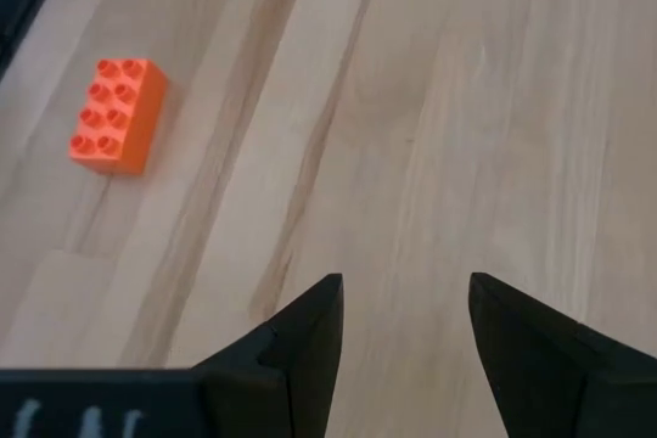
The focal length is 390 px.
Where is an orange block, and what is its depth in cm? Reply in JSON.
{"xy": [125, 93], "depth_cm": 20.9}
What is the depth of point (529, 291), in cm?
17.7
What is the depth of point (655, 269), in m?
0.17
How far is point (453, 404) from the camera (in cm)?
16.9
